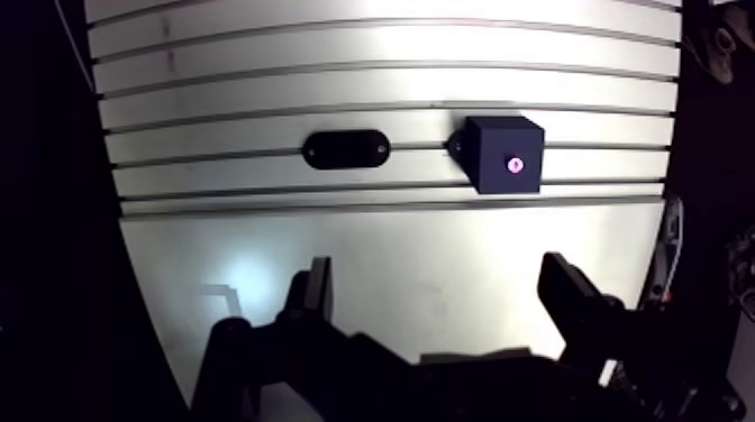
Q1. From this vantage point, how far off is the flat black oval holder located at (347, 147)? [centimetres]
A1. It's about 50.1 cm away.

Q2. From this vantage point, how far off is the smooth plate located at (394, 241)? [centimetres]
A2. It's about 56.1 cm away.

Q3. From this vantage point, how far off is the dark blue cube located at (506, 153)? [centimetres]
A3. It's about 44.2 cm away.

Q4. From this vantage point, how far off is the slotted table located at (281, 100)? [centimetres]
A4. It's about 49.3 cm away.

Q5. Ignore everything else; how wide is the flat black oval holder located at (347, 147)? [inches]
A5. Maybe 1.8 in.

